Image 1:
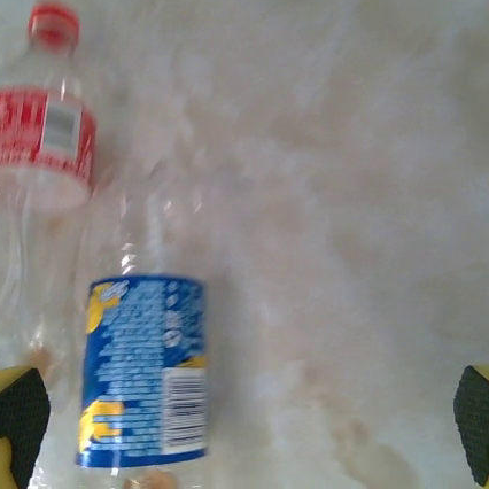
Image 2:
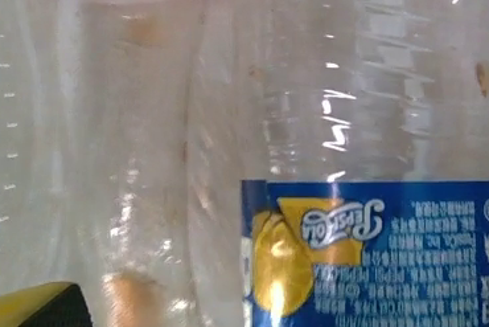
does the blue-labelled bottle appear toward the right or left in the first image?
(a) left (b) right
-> a
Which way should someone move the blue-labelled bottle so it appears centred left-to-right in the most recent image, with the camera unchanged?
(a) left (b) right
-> a
